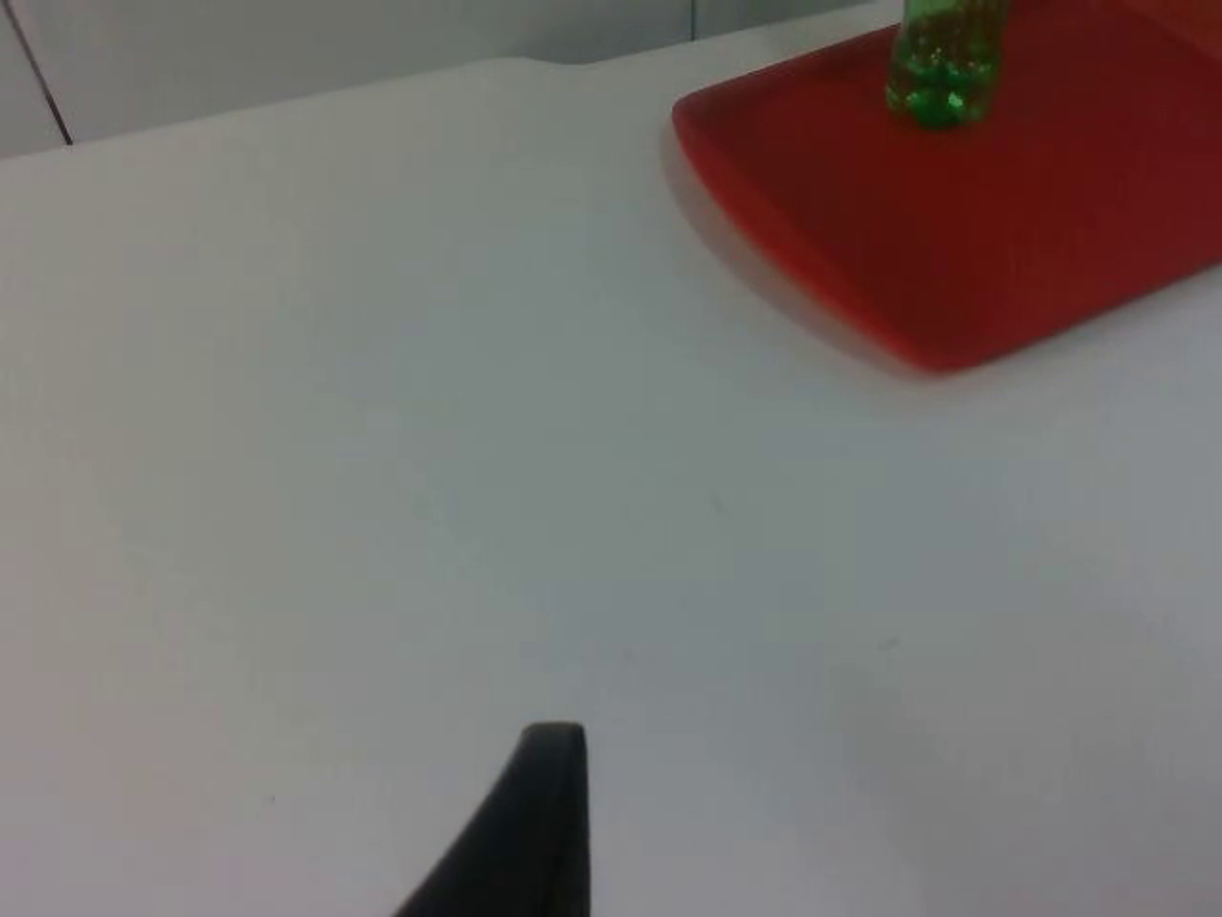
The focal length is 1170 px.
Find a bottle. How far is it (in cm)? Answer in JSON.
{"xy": [948, 42], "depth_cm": 63.8}
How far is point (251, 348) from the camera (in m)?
0.58
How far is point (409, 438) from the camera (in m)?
0.54
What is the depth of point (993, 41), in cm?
64.4
